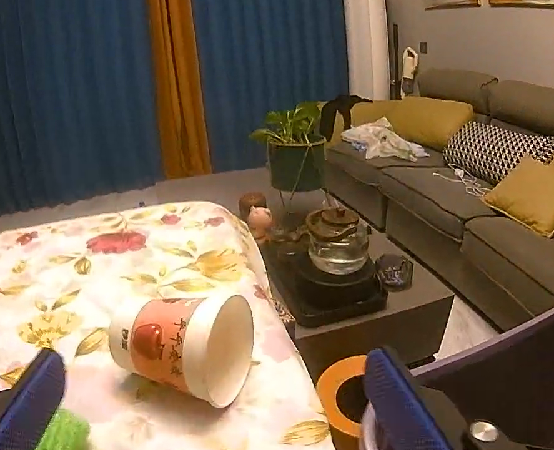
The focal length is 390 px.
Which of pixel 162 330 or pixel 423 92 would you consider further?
pixel 423 92

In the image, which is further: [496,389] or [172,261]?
[172,261]

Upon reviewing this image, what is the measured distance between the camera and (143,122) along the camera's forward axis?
274.1cm

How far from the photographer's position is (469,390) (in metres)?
0.19

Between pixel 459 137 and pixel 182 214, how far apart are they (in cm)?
196.9

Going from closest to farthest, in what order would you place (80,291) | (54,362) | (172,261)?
(54,362) < (80,291) < (172,261)

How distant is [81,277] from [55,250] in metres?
0.10

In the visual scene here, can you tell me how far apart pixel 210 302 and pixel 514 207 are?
4.996ft

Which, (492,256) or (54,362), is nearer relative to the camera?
(54,362)

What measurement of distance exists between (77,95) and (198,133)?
38.92 inches

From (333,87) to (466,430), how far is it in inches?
130.04

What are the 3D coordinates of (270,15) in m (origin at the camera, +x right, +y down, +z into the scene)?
(0.009, -1.662, 2.761)

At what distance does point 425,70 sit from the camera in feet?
8.96

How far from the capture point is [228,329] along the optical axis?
228mm

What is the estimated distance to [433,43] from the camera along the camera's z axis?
2.58m

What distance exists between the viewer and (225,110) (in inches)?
114.83

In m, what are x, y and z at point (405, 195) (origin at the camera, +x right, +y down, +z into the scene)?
(0.609, -0.144, 1.750)

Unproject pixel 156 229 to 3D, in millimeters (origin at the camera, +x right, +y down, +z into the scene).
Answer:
(-157, 5, 490)

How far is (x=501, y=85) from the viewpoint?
1922 mm

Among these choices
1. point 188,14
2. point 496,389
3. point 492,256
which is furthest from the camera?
point 188,14

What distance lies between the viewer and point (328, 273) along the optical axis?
856 millimetres

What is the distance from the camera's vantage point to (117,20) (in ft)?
7.89

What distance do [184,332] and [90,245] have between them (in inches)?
11.90
